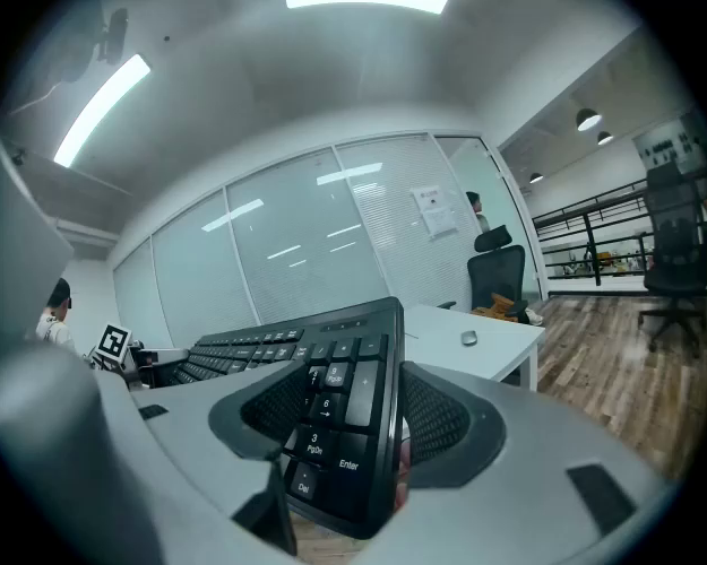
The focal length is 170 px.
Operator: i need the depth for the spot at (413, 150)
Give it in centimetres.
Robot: ~135.4 cm
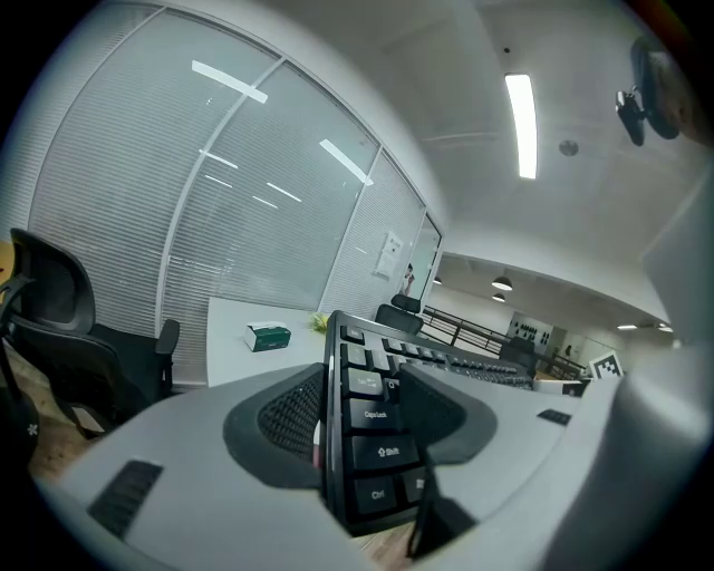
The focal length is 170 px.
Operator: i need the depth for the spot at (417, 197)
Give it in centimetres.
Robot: ~185.2 cm
